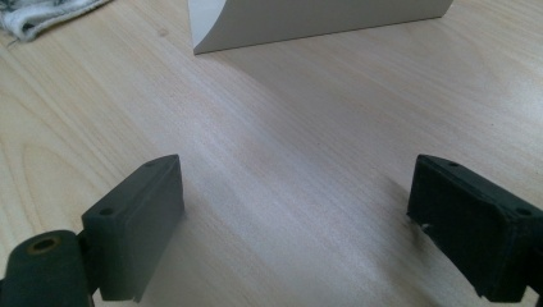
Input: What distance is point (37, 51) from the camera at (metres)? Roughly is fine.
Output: 0.14
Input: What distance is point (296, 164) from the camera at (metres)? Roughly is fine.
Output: 0.11
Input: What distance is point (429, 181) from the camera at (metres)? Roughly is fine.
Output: 0.08
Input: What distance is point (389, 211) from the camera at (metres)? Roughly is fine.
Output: 0.10
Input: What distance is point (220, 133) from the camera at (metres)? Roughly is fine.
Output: 0.12
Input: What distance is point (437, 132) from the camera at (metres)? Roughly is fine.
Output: 0.12
